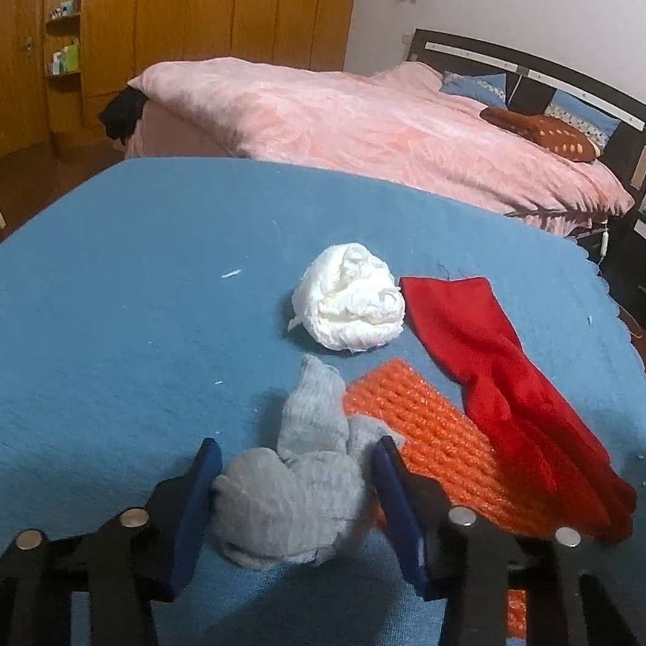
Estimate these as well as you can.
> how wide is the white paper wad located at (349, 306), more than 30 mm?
yes
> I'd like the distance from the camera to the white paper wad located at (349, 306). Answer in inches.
Roughly 6.8 in from the viewpoint.
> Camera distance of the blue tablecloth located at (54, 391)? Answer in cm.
15.1 cm from the camera.
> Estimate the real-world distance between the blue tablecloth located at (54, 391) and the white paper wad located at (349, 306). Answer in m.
About 0.148 m apart.
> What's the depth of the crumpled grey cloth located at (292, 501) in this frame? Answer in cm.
Roughly 9.6 cm from the viewpoint.
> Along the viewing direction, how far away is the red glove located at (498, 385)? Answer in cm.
I'd estimate 18.1 cm.
